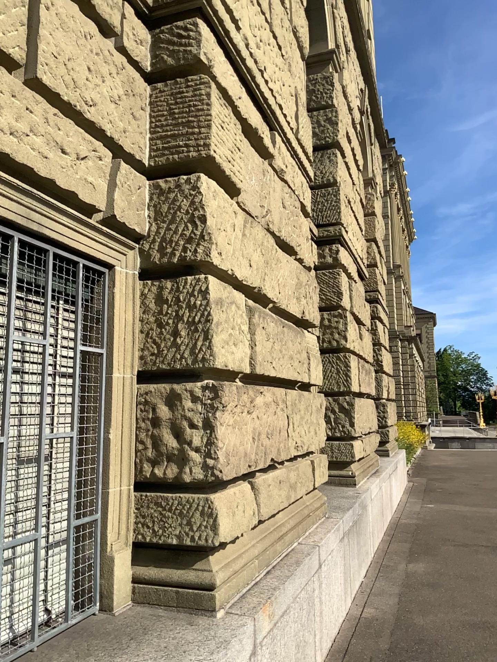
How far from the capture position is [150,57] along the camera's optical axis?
2770 millimetres

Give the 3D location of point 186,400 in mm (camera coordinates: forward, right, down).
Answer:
(2520, -279, 352)

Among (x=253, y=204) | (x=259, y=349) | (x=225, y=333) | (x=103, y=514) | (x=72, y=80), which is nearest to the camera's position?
(x=72, y=80)

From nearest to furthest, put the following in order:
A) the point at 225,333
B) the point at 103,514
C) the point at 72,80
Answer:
1. the point at 72,80
2. the point at 103,514
3. the point at 225,333

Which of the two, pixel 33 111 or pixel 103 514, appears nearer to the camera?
pixel 33 111

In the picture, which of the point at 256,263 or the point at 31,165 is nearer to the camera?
the point at 31,165

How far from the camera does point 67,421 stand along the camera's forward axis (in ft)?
7.74

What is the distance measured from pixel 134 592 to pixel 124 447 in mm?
627

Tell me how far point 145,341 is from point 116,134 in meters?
0.95

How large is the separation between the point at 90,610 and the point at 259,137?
9.40 ft

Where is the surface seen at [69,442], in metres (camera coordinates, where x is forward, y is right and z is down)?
(2.37, -0.76, 0.51)

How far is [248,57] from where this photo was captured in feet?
11.6

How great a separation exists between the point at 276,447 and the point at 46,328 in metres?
1.62

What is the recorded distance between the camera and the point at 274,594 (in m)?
2.72

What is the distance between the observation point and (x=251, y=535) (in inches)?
110

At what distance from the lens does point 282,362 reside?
358 cm

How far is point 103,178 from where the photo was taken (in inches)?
95.0

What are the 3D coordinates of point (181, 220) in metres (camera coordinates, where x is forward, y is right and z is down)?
(2.64, -0.32, -0.50)

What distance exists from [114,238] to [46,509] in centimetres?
121

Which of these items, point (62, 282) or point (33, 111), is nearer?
point (33, 111)

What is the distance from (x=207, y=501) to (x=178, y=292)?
3.15ft

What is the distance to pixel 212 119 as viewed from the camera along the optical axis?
2781mm

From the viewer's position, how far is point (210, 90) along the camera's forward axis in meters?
2.82
